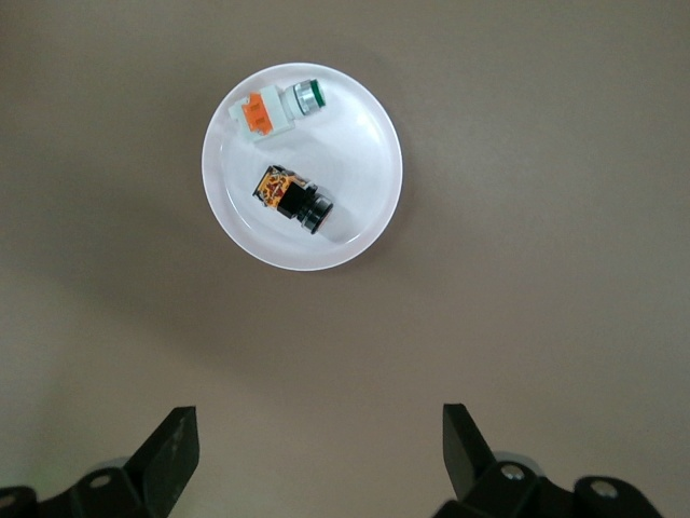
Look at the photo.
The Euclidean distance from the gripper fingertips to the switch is 24.1 centimeters.
